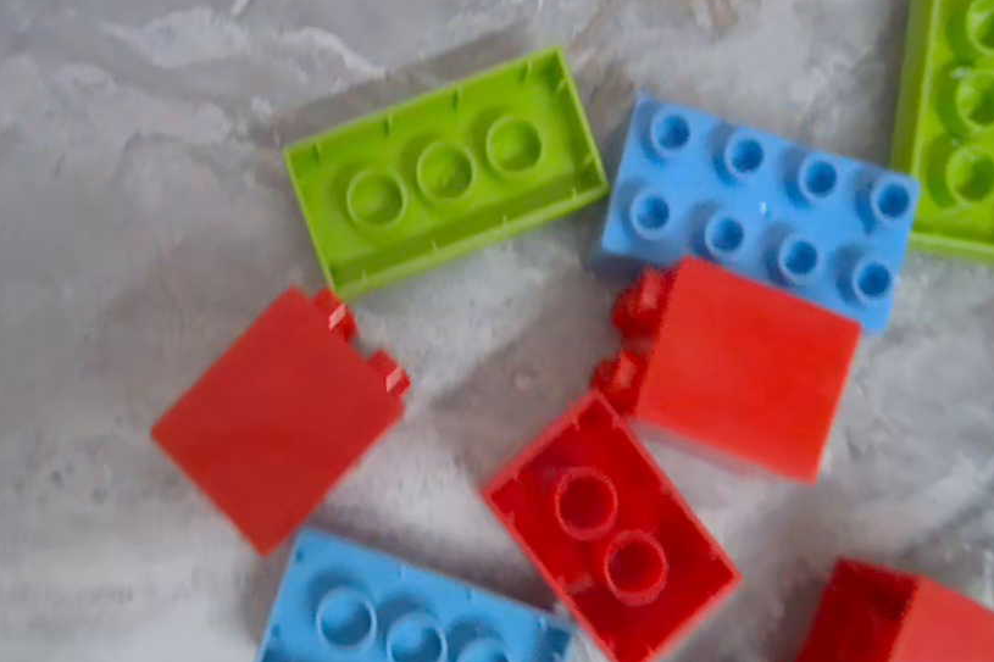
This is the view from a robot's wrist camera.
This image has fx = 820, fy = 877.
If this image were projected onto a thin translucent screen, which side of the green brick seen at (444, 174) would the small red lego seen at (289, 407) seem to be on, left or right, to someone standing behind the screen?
Right.
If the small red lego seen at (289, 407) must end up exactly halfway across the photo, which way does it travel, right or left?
Right.
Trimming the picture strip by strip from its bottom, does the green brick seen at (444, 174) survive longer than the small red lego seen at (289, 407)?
Yes.
